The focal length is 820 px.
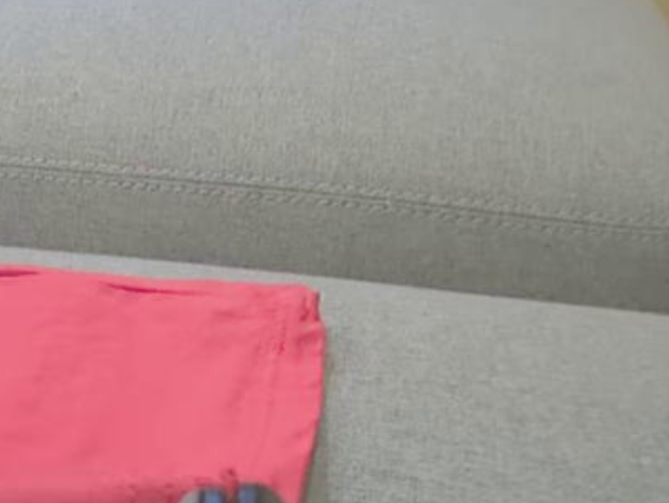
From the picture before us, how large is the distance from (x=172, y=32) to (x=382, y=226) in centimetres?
17.9

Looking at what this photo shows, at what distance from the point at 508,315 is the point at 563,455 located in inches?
3.31

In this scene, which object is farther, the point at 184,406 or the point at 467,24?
the point at 467,24

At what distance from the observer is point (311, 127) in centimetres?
43.1

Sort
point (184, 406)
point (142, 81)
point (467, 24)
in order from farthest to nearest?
1. point (467, 24)
2. point (142, 81)
3. point (184, 406)

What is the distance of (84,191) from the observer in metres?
0.411

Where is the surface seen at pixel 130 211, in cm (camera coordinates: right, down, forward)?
(-10.0, -2.0, 41.0)

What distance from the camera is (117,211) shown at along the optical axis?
1.345 ft

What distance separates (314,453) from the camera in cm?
19.6

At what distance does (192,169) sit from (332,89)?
0.288 feet

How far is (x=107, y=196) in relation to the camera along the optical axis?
0.411m

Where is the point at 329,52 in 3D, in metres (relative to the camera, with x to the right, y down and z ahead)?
(-0.005, -0.104, 0.483)

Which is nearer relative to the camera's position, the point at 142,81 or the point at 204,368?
the point at 204,368

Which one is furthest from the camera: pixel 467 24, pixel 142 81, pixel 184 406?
pixel 467 24

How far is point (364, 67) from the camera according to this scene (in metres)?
0.474

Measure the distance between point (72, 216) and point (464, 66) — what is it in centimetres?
22.6

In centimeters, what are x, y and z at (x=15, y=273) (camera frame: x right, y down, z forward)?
(-9.8, 0.5, 24.9)

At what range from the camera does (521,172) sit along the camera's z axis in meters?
0.424

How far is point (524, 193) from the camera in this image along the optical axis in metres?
0.418

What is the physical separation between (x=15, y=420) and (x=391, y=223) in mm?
251

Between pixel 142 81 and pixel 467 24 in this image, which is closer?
pixel 142 81

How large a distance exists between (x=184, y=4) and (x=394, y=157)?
186 mm

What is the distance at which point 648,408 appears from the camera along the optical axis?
0.774ft
